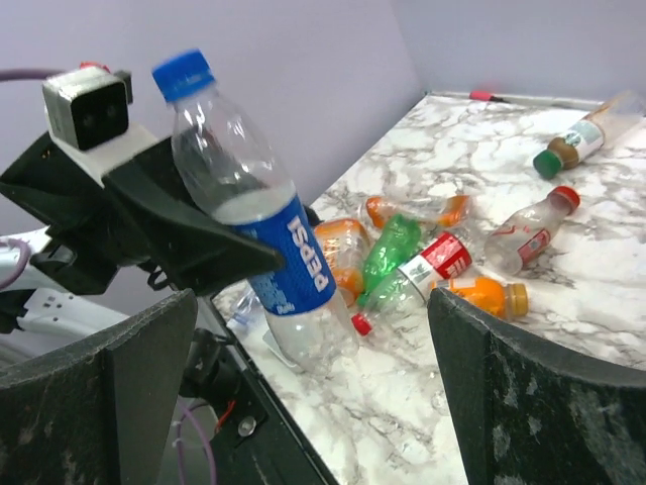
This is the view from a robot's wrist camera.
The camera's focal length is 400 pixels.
Q: lateral offset of the orange-labelled bottle located at x=506, y=302 from the end effector's fingertips.
=> 22.9 centimetres right.
Find the depth of the orange-labelled bottle located at x=506, y=302.
=> 48.5 centimetres.
